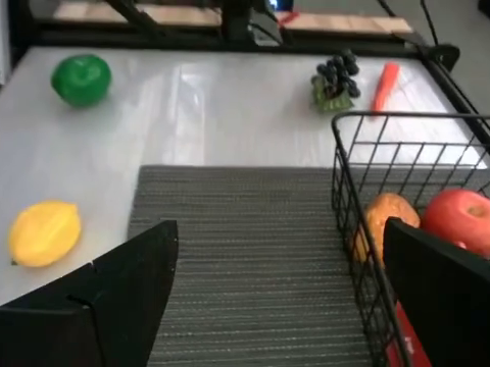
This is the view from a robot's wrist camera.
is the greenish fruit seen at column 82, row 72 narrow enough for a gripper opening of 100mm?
Yes.
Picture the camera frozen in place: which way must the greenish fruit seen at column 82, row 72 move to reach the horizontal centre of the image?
Right.
